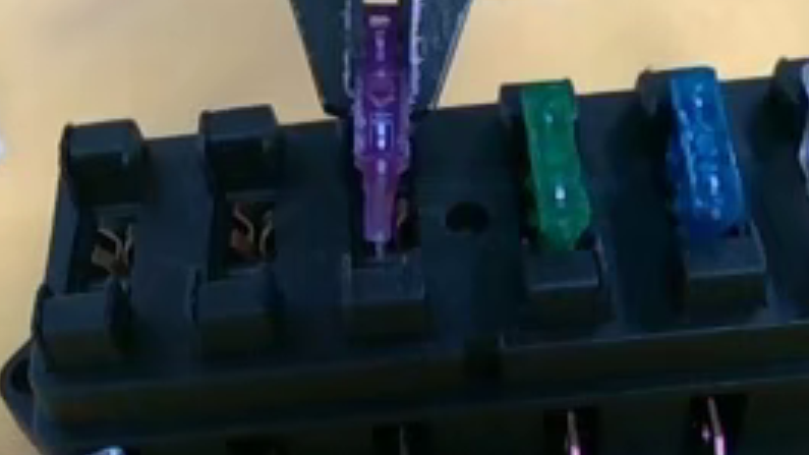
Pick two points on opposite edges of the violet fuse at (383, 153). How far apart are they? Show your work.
Real span ~ 2.5 cm
Edge pixels: (383, 4), (383, 248)
Span in the image = 248 - 4 = 244 px
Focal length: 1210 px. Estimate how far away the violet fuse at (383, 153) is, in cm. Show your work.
Depth = focal length * real span / span in the image = 1210 * 2.5 / 244 = 12.4 cm
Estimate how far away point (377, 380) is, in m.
0.124
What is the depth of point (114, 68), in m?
0.186
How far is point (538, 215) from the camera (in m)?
0.127
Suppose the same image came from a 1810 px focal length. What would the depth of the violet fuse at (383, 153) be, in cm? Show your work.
Depth = focal length * real span / span in the image = 1810 * 2.5 / 244 = 18.5 cm
